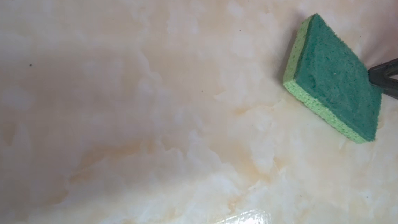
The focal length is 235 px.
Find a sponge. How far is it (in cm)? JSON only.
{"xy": [338, 81], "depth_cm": 22.4}
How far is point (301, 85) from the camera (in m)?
0.20
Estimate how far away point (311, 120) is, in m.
0.23
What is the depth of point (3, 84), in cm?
14.3
